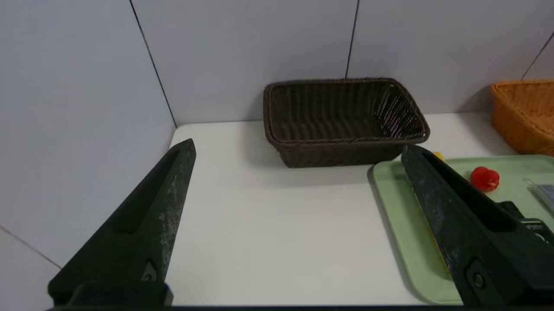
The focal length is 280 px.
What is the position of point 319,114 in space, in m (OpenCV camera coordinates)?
(0.100, -0.100, 0.644)

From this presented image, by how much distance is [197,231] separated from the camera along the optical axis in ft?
1.55

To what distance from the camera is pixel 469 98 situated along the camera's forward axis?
0.66 metres

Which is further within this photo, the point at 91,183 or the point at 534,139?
the point at 534,139

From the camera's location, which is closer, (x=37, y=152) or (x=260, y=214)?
(x=37, y=152)

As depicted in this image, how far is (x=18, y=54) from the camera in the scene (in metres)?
0.28

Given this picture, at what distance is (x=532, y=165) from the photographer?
0.55 meters

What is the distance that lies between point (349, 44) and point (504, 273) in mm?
554

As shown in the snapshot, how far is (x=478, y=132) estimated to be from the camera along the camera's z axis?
0.62 meters

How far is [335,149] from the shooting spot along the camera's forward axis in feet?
1.66

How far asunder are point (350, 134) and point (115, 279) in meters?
0.59

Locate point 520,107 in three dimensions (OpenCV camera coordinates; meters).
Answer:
(0.575, -0.117, 0.650)

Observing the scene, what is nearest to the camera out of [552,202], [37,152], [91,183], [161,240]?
[161,240]

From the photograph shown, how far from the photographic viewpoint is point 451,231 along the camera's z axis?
0.291 ft

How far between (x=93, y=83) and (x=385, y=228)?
500mm

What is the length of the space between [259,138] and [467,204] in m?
0.55

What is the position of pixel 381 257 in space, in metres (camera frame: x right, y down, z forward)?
(0.162, 0.156, 0.430)

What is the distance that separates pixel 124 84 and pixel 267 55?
0.27 meters

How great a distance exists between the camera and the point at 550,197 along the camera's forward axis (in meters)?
0.48

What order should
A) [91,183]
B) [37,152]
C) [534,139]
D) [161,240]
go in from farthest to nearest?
1. [534,139]
2. [91,183]
3. [37,152]
4. [161,240]

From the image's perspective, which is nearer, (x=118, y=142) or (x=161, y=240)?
(x=161, y=240)

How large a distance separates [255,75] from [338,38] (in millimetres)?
182

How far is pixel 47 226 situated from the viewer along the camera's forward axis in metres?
0.31
